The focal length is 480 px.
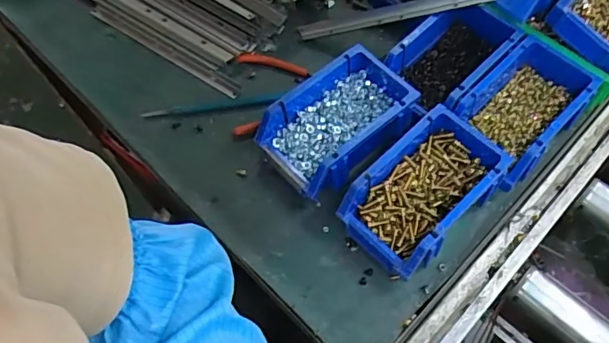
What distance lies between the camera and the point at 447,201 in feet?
1.56

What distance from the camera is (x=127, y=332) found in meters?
0.29

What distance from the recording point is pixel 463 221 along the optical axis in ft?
1.67

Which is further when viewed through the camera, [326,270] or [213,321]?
[326,270]

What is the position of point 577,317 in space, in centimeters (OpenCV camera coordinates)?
(29.6, 15.9, 47.6)

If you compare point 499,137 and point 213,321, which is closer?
point 213,321

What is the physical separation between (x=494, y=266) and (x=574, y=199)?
5.59 inches

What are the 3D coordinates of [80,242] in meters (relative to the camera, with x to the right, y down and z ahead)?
(-0.112, 0.036, 0.262)

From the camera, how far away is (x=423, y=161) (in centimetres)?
49.2

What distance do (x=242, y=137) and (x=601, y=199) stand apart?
441 millimetres

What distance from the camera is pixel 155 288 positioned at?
0.30m

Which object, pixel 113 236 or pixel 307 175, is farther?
pixel 307 175

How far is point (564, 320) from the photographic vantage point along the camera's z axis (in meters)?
0.48

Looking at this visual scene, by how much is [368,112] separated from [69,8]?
466 mm

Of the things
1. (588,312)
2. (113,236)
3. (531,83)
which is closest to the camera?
(113,236)

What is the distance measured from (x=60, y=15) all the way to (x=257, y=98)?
1.052 ft

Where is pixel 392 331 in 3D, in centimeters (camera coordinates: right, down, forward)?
(8.8, 15.7, 45.8)

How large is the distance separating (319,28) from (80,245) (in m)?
0.46

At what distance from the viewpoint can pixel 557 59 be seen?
0.51m

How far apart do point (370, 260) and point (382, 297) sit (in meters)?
0.04

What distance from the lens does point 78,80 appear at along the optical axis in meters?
0.65

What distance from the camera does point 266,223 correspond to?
53.7 cm

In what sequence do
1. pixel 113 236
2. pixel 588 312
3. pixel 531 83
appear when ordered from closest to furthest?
pixel 113 236 → pixel 588 312 → pixel 531 83
